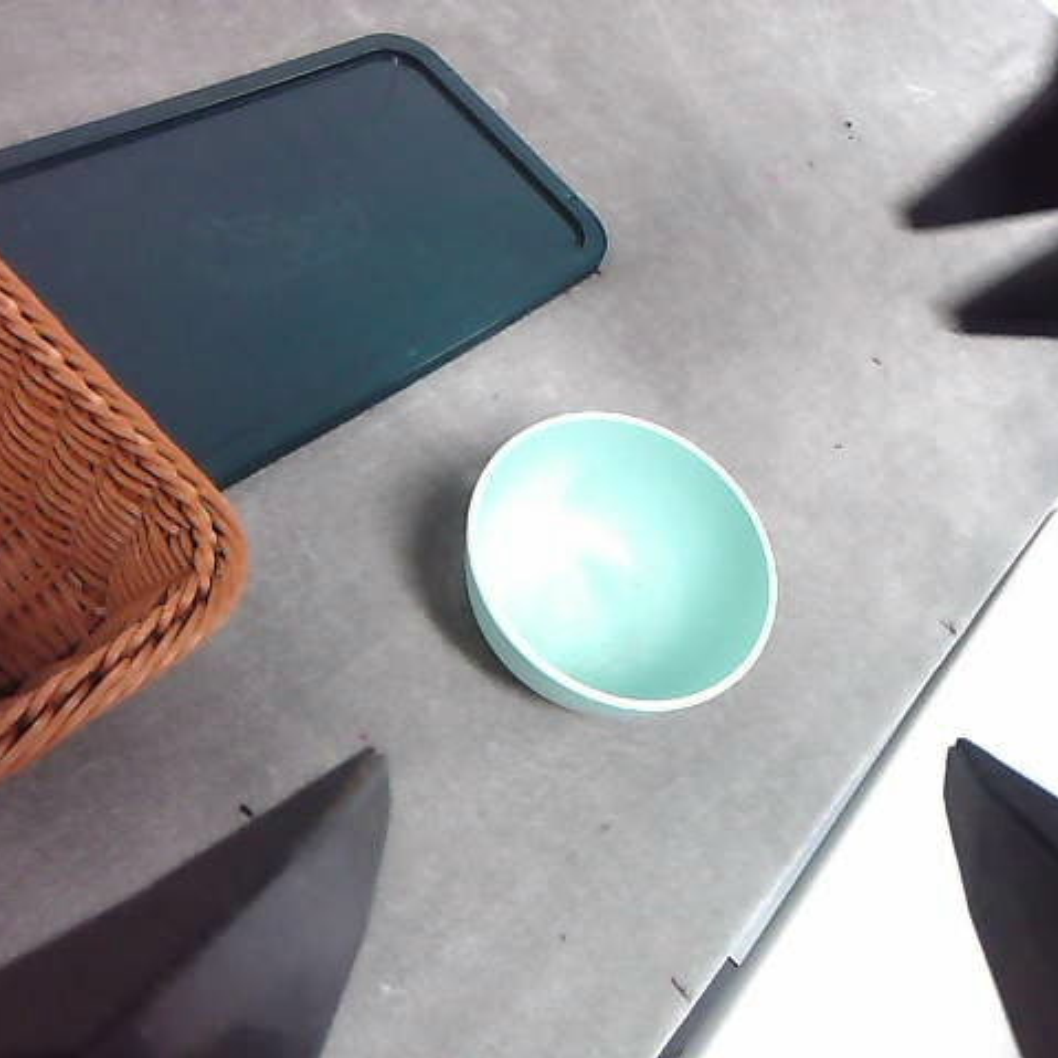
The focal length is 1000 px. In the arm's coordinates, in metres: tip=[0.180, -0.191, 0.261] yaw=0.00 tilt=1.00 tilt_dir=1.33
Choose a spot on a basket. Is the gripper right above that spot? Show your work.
Basket: pixel (69, 520)
Going straight down, the gripper lands at: (401, 1046)
Error right in the image ~ -0.130 m
Error up in the image ~ 0.139 m
Image right, in the arm's axes = (cos(yaw), sin(yaw)) = (cos(0.00), sin(0.00)) = (1.000, 0.000)
Image up, in the arm's axes = (-sin(yaw), cos(yaw)) = (0.000, 1.000)
Move = error right * image right + error up * image up = -0.130 * (1.000, 0.000) + 0.139 * (0.000, 1.000) = (-0.130, 0.139) m
New position = tip + move = (0.180, -0.191) + (-0.130, 0.139) = (0.050, -0.052) m
Length of the move = sqrt((-0.130)**2 + 0.139**2) = 0.190 m
Lined up (within 0.02 m)? 0.190 >= 0.02, so no
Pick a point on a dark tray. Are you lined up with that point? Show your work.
Dark tray: pixel (259, 246)
Going straight down, the gripper lands at: (401, 1046)
Error right in the image ~ -0.106 m
Error up in the image ~ 0.292 m
Image right, in the arm's axes = (cos(yaw), sin(yaw)) = (cos(0.00), sin(0.00)) = (1.000, 0.000)
Image up, in the arm's axes = (-sin(yaw), cos(yaw)) = (0.000, 1.000)
Move = error right * image right + error up * image up = -0.106 * (1.000, 0.000) + 0.292 * (0.000, 1.000) = (-0.106, 0.292) m
New position = tip + move = (0.180, -0.191) + (-0.106, 0.292) = (0.074, 0.101) m
Length of the move = sqrt((-0.106)**2 + 0.292**2) = 0.311 m
Lined up (within 0.02 m)? 0.311 >= 0.02, so no
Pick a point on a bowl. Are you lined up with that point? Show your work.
Bowl: pixel (621, 564)
Going straight down, the gripper lands at: (401, 1046)
Error right in the image ~ 0.064 m
Error up in the image ~ 0.186 m
Image right, in the arm's axes = (cos(yaw), sin(yaw)) = (cos(0.00), sin(0.00)) = (1.000, 0.000)
Image up, in the arm's axes = (-sin(yaw), cos(yaw)) = (0.000, 1.000)
Move = error right * image right + error up * image up = 0.064 * (1.000, 0.000) + 0.186 * (0.000, 1.000) = (0.064, 0.186) m
New position = tip + move = (0.180, -0.191) + (0.064, 0.186) = (0.244, -0.005) m
Length of the move = sqrt(0.064**2 + 0.186**2) = 0.197 m
Lined up (within 0.02 m)? 0.197 >= 0.02, so no
